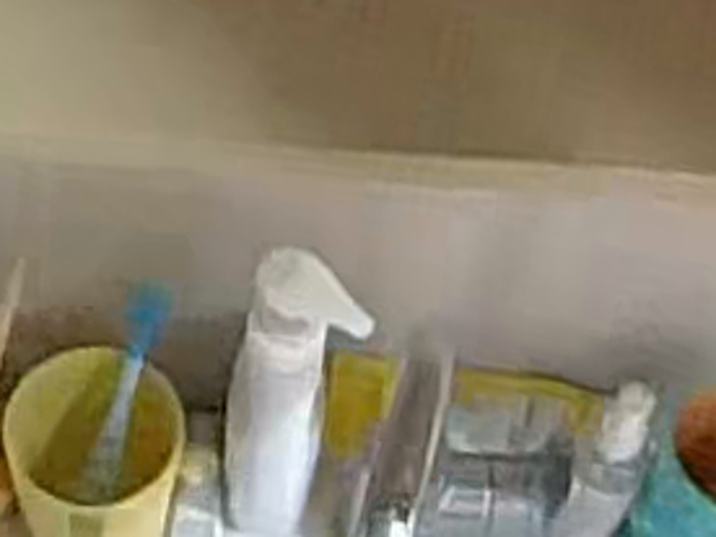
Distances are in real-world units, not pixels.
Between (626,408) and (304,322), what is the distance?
0.564 feet

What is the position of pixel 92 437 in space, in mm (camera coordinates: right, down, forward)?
(-136, 87, 885)

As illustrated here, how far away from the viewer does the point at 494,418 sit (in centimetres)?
95.1

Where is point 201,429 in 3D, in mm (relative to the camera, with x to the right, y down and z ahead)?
(-80, 82, 883)

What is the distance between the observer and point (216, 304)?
33.33 inches

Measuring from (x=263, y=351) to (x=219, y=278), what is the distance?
97mm

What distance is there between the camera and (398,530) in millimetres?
665

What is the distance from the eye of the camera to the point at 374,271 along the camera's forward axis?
3.037ft

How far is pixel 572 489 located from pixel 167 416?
8.00 inches

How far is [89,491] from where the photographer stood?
0.856 m

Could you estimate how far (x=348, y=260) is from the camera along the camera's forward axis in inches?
35.17

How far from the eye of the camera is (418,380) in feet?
2.329

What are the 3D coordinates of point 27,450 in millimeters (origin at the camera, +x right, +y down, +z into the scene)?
(-168, 92, 875)

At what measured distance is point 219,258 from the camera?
0.876 m

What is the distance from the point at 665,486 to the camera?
88.9 cm

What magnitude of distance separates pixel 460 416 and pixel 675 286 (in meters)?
0.154
